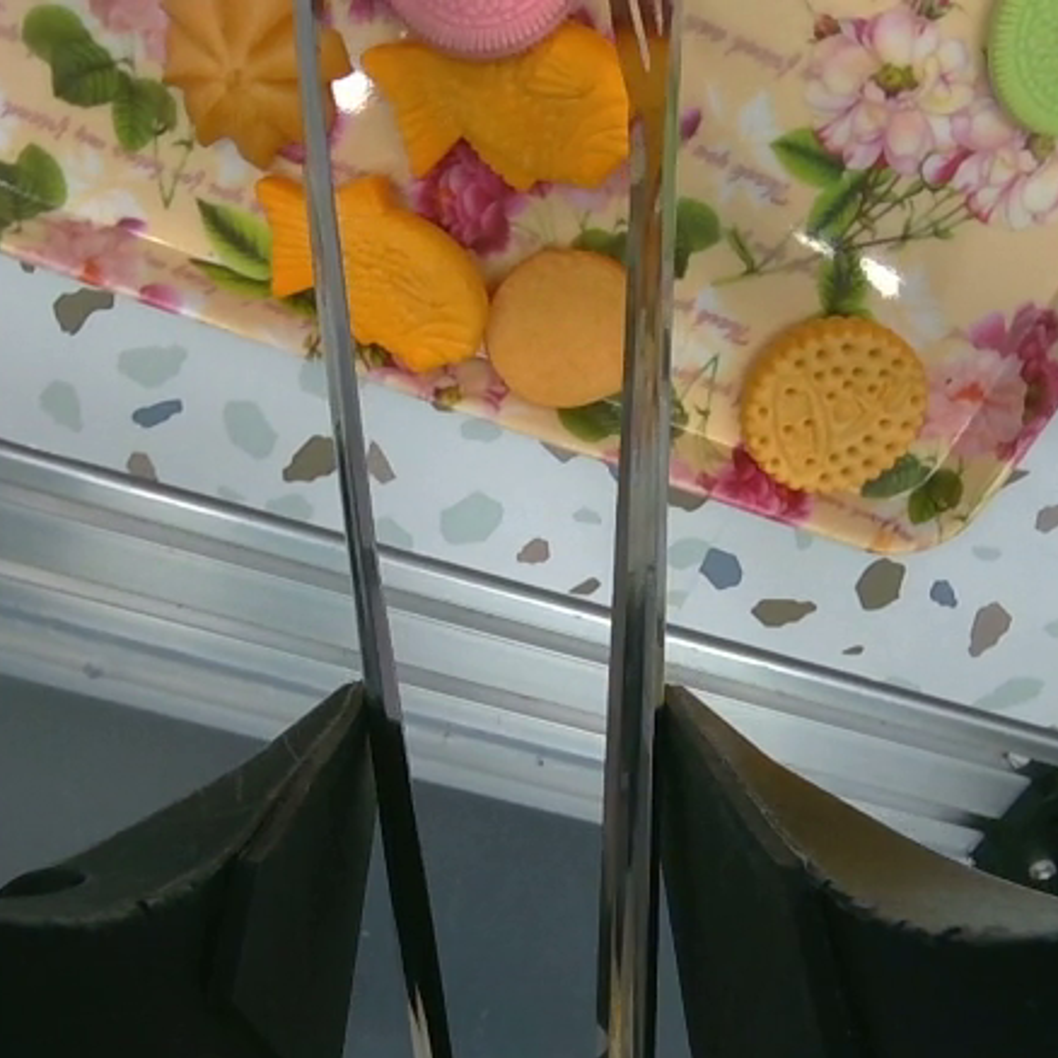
With the camera turning leftward, would whatever is at the centre of the current view leave the shot later or earlier than the tray at column 996, row 242? -> later
If the image were mirrored left to right before planning, on which side, right or left, would the orange cookie at column 834, row 399 appear? -> left
A vertical partition drawn in the image halfway between the orange cookie at column 834, row 399 and the pink cookie at column 496, row 37 splits the picture in two. Which part holds the pink cookie at column 496, row 37: right or left? -> left
